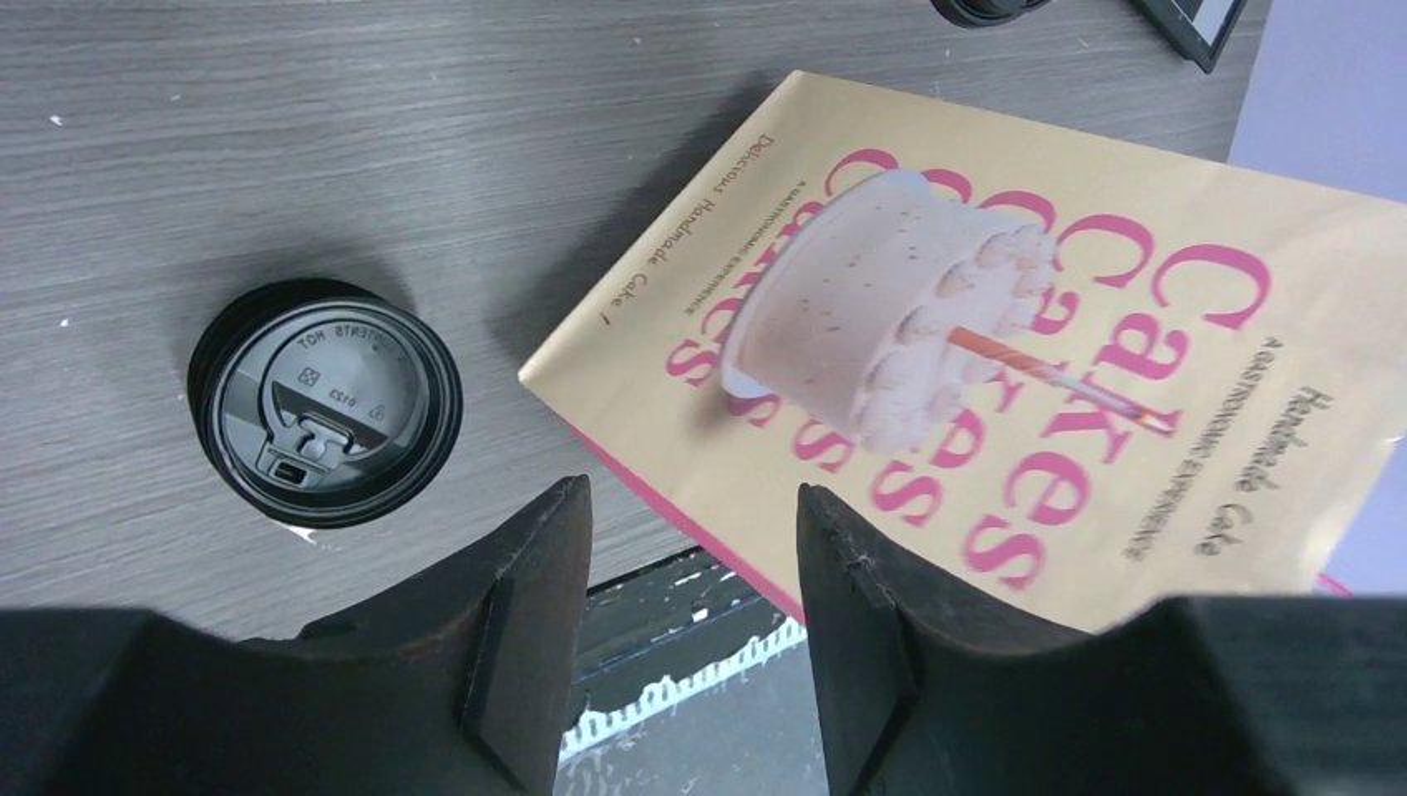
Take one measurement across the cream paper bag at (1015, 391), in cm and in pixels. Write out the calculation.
Physical size ~ 29.0 cm
Edge pixels: (588, 295), (1376, 472)
Size in the image = sqrt((1376 - 588)**2 + (472 - 295)**2) = 808 px
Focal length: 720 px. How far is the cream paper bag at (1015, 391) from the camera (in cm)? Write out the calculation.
Depth = focal length * physical size / size in the image = 720 * 29.0 / 808 = 25.8 cm
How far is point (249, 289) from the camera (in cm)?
29.4
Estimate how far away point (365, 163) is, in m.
0.299
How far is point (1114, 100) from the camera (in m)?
0.530
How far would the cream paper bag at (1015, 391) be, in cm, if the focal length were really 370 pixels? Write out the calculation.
Depth = focal length * physical size / size in the image = 370 * 29.0 / 808 = 13.3 cm
